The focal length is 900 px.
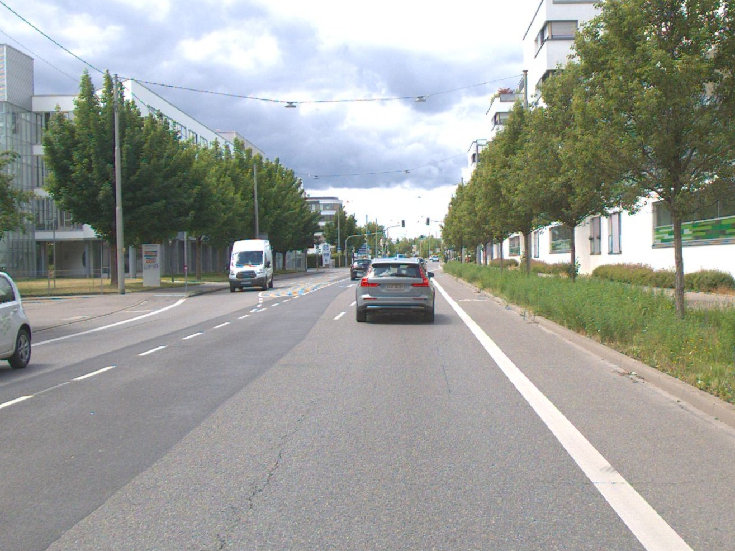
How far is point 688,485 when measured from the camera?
5966 mm

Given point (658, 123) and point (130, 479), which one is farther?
point (658, 123)

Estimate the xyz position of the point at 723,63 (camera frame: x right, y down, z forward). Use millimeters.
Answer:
(6451, -3655, 15906)

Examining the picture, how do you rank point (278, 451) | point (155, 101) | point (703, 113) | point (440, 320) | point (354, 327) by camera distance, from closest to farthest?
1. point (278, 451)
2. point (703, 113)
3. point (354, 327)
4. point (440, 320)
5. point (155, 101)

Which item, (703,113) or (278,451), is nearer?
(278,451)

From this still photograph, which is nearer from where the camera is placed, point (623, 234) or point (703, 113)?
point (703, 113)

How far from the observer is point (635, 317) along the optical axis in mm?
14739

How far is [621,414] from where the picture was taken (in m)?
8.71

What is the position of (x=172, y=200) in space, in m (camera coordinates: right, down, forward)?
(-10.51, -3.90, 49.81)

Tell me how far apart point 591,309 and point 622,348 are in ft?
6.52

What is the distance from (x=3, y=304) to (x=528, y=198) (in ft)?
55.4

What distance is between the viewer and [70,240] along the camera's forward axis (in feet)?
269

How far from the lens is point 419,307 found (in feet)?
65.9

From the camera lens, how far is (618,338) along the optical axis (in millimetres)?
14990

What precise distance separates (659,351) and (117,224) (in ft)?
129

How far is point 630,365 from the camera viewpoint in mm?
12208

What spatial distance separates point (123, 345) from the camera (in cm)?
1774

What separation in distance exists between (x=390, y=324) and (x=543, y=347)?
19.4 feet

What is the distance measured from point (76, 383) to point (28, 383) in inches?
32.0

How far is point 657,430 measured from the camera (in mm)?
7948

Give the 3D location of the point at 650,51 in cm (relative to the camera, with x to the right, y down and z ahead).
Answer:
(483, -365, 1508)

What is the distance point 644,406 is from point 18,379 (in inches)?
330

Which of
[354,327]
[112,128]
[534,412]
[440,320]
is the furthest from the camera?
[112,128]
